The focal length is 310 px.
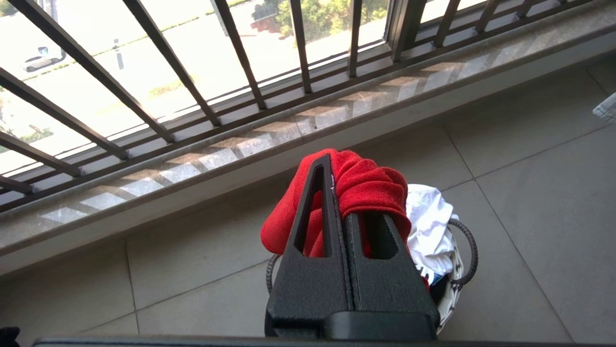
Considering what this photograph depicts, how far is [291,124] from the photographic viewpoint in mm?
893

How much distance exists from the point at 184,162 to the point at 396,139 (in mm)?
724

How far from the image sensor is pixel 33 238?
0.845 metres

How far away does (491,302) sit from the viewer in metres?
0.949

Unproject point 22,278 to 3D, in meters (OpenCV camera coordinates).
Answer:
(-0.995, 0.349, 1.081)

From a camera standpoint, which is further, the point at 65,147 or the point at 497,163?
the point at 497,163

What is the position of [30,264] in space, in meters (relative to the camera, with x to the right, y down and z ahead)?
(-0.906, 0.282, 1.010)

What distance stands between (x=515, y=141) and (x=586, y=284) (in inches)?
19.49

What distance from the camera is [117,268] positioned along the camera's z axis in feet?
3.534

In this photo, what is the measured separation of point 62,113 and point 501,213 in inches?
48.97

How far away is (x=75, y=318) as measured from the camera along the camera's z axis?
1.036 meters

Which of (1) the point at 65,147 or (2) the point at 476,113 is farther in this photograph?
(2) the point at 476,113

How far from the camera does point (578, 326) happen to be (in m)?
0.916

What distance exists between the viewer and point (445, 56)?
89.7 cm

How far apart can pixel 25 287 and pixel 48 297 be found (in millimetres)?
94

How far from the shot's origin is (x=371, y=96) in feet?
2.943

